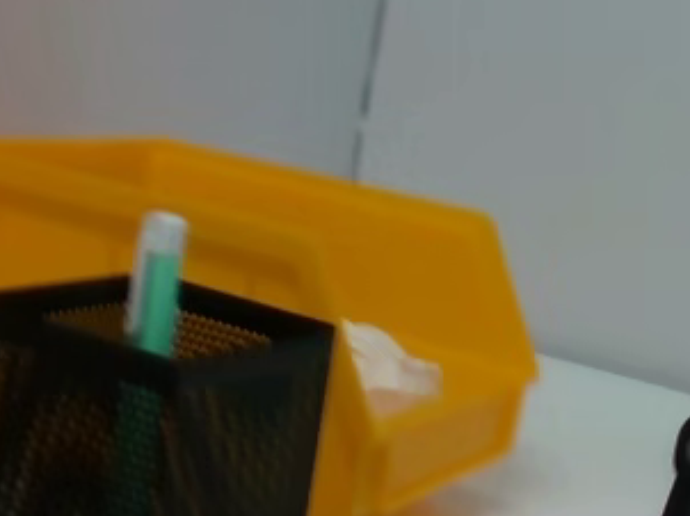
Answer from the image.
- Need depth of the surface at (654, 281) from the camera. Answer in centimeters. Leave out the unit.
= 84.7
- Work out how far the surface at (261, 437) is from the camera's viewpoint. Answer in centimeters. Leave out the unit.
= 37.0
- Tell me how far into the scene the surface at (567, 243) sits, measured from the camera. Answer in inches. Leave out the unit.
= 34.2
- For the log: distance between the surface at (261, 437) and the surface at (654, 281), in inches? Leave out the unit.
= 20.6
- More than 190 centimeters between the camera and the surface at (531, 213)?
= No.
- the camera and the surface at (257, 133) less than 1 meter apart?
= Yes.
